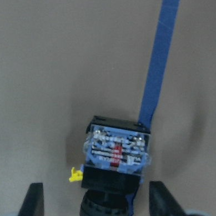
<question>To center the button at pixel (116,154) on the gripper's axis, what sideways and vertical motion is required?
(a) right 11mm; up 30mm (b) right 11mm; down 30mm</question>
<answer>(a) right 11mm; up 30mm</answer>
